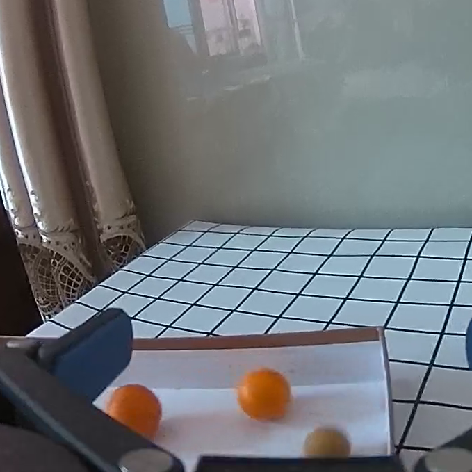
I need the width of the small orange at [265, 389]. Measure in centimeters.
Looks like 3.3 cm.

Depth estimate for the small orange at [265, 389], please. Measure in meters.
The depth is 0.300 m.

